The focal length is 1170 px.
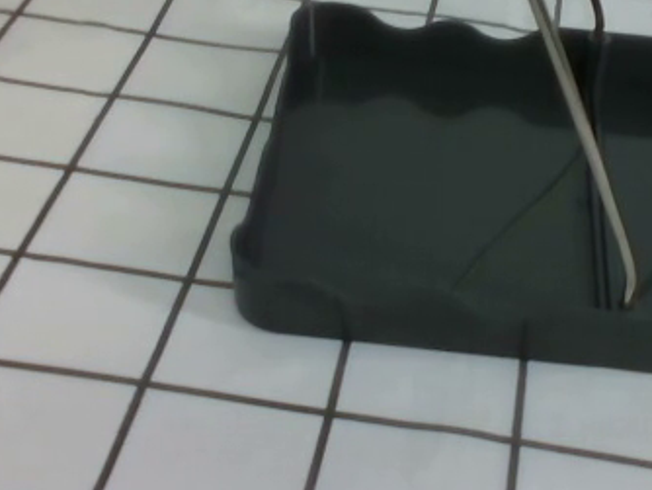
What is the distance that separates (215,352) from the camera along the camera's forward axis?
325 mm

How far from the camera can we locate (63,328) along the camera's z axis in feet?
1.086

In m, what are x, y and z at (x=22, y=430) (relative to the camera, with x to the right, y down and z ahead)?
(-0.076, 0.047, 0.305)

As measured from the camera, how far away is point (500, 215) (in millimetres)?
371

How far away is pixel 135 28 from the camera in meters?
0.445

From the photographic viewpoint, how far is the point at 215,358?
1.061 feet

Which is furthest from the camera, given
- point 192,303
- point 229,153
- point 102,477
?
point 229,153

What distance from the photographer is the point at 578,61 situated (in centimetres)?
42.2

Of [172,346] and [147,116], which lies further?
[147,116]

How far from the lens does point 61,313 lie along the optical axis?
336 millimetres

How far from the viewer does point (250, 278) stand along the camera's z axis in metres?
0.323

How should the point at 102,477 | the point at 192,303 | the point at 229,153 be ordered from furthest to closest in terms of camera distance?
the point at 229,153, the point at 192,303, the point at 102,477

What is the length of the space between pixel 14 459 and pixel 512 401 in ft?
0.418

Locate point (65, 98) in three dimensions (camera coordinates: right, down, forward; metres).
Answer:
(-0.088, -0.050, 0.411)

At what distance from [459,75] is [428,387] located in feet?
0.489

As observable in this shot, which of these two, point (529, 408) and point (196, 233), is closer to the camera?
point (529, 408)

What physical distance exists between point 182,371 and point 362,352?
4.9 centimetres

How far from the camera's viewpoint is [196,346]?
327 millimetres

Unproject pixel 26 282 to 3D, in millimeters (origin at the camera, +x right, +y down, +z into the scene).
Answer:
(-85, 11, 345)

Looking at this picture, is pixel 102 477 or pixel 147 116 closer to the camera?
pixel 102 477

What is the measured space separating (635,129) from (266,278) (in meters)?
0.161

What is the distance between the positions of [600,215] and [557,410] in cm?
8.6

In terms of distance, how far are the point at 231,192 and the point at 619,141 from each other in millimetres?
136
